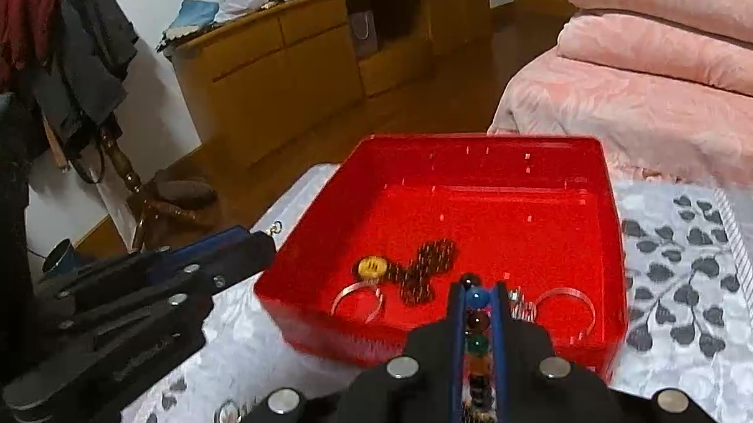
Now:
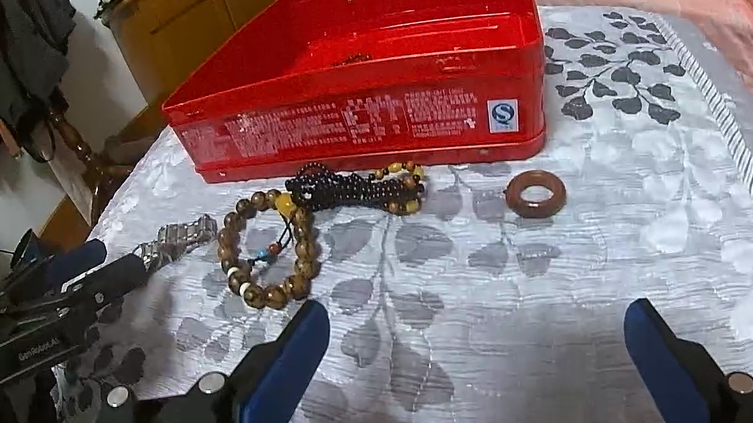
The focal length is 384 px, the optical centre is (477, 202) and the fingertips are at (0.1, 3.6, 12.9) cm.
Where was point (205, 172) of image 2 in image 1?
[289, 342]
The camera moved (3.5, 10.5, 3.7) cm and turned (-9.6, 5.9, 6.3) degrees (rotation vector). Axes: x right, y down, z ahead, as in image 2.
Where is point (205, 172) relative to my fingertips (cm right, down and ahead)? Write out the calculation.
Same point in image 1: (289, 342)
Lens distortion: too large to triangulate
Estimated depth ≈ 22.2 cm
Right of the camera ≈ -19.4 cm
Down from the camera ≈ -2.1 cm
Offset = (right, down, depth) − fingertips = (-19.4, -2.1, 22.2) − (0.1, 3.6, 12.9) = (-19.5, -5.7, 9.3) cm
Would closing now pinch that exact spot? no
